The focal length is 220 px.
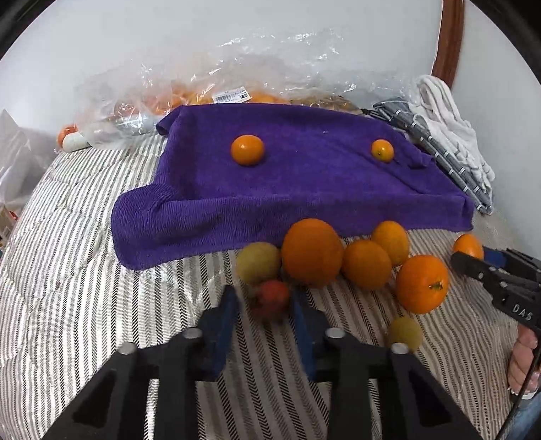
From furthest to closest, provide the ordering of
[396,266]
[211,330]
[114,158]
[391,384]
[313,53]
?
[313,53] > [114,158] > [396,266] > [211,330] > [391,384]

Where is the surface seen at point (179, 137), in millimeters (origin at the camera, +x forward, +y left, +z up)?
(188, 87, 81)

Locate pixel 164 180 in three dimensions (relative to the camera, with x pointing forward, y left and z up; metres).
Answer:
(0.131, 0.070, 0.027)

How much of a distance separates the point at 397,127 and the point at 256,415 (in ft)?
1.64

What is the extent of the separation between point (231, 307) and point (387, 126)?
368 mm

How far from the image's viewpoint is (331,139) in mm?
286

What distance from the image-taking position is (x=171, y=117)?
0.23 meters

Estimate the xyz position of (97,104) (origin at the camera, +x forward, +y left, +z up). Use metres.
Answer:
(0.216, 0.257, 0.182)

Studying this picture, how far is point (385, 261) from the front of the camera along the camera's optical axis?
4.86 inches

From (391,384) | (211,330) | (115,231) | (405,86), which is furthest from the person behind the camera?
(405,86)

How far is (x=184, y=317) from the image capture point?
10.8 centimetres

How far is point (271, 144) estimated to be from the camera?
24.8 centimetres

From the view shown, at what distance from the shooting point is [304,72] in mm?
333

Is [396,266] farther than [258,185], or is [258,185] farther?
[258,185]

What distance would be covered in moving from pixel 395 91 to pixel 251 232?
0.47m

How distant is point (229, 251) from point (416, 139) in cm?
42.3

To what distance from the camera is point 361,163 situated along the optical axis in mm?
249

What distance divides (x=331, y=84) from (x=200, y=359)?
430 millimetres

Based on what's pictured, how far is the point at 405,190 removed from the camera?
22.7 centimetres

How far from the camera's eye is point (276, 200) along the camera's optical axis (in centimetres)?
13.0

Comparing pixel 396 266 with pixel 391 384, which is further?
pixel 396 266

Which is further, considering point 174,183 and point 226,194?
point 226,194

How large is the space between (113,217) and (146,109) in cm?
21.5
